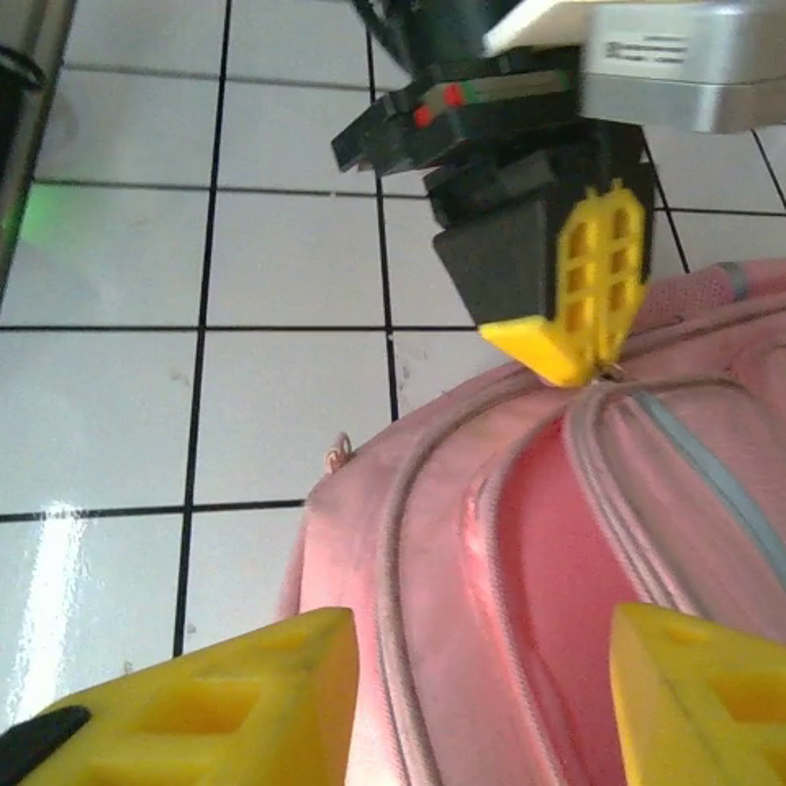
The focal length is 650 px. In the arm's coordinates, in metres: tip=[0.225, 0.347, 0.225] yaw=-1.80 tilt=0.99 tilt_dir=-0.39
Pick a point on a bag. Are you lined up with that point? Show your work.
Bag: pixel (429, 533)
Where the gripper would land, going straight down: (404, 695)
Gap right in the picture ≈ 0.006 m
Gap up in the picture ≈ 0.045 m
Picture right, in the arm's axes = (cos(yaw), sin(yaw)) = (cos(-1.80), sin(-1.80)) = (-0.227, -0.974)
Picture up, in the arm's axes = (-sin(yaw), cos(yaw)) = (0.974, -0.227)
Move = gap right × picture right + gap up × picture up = 0.006 × (-0.227, -0.974) + 0.045 × (0.974, -0.227) = (0.042, -0.016) m
New position = tip + move = (0.225, 0.347) + (0.042, -0.016) = (0.267, 0.331) m
Distance to move = √(0.042² + (-0.016)²) = 0.045 m
Lined up (within 0.02 m)? 0.045 ≥ 0.02, so no
